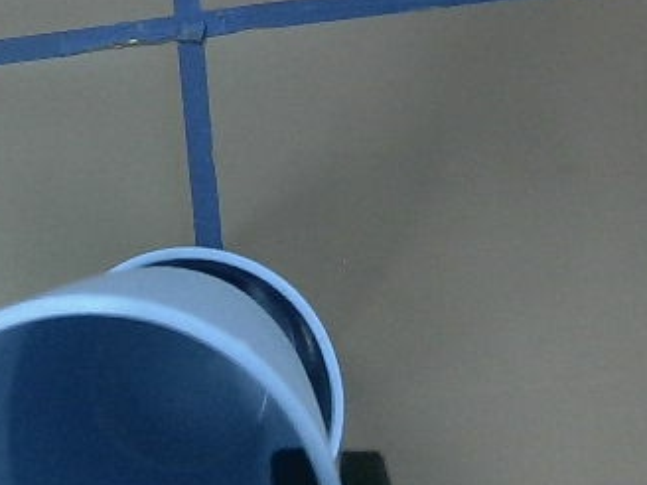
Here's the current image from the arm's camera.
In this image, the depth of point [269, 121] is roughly 34 centimeters.
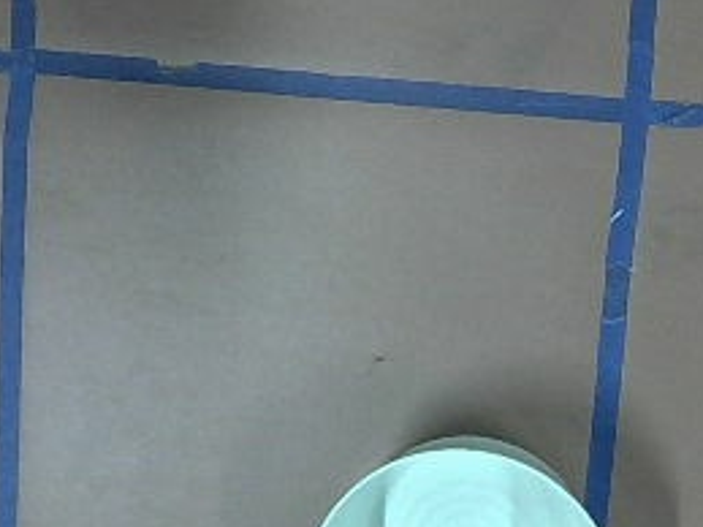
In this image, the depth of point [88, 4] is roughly 51 centimeters.
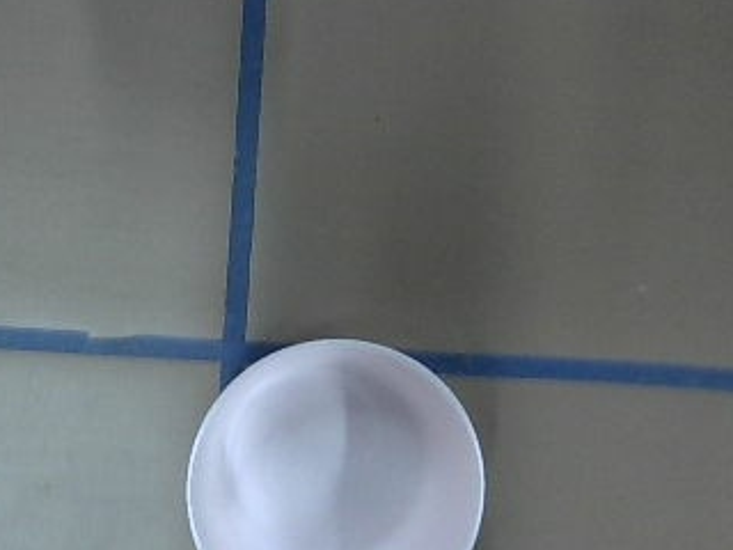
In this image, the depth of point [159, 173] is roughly 45 centimeters.
